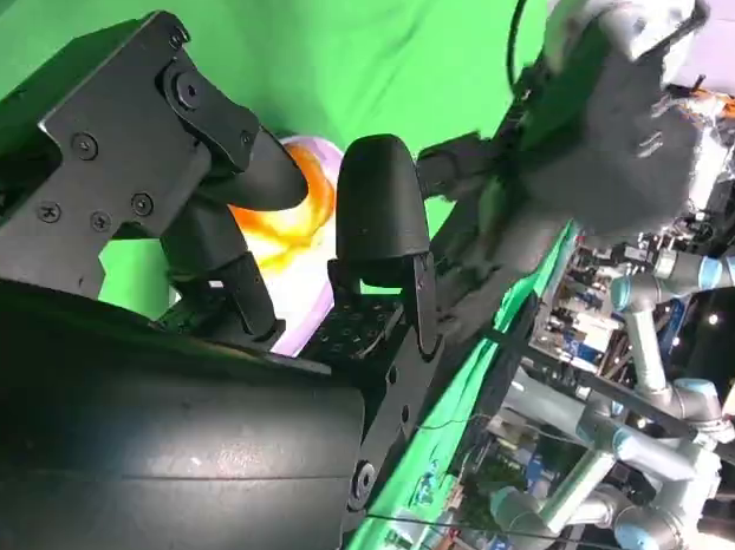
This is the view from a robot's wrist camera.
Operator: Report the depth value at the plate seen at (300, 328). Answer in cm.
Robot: 33.9 centimeters
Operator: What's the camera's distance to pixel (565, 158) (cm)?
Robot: 17.5 centimeters
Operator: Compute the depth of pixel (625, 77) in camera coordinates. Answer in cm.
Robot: 16.6 centimeters
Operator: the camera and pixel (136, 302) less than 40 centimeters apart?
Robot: yes
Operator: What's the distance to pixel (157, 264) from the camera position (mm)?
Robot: 255 millimeters
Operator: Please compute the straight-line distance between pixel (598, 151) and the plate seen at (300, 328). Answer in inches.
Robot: 9.2 inches
